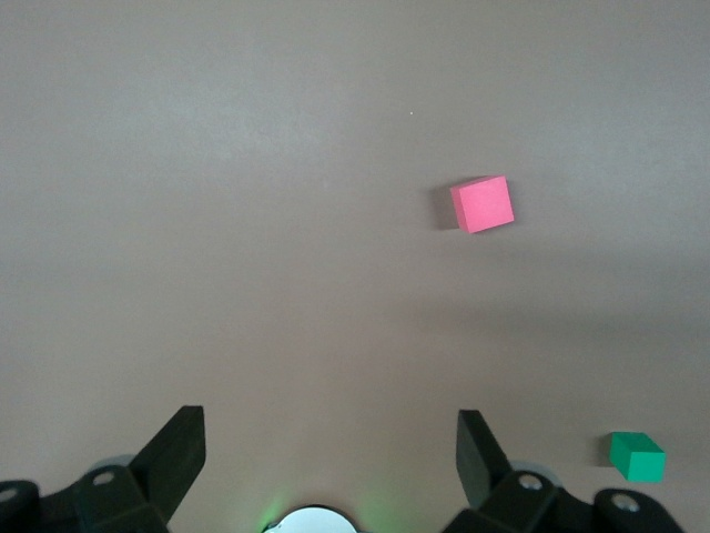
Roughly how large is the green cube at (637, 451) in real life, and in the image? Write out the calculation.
True span ≈ 7.2 cm
Endpoints: (637, 432), (637, 482)
Apparent span = 482 − 432 = 50 px
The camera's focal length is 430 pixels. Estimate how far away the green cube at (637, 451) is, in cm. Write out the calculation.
Depth = focal length × true span ÷ apparent span = 430 × 7.2 ÷ 50 = 61.9 cm
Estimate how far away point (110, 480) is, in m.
0.10
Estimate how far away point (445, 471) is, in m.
0.70
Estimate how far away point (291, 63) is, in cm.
57.2
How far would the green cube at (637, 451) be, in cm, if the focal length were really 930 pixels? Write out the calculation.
Depth = focal length × true span ÷ apparent span = 930 × 7.2 ÷ 50 = 133.9 cm
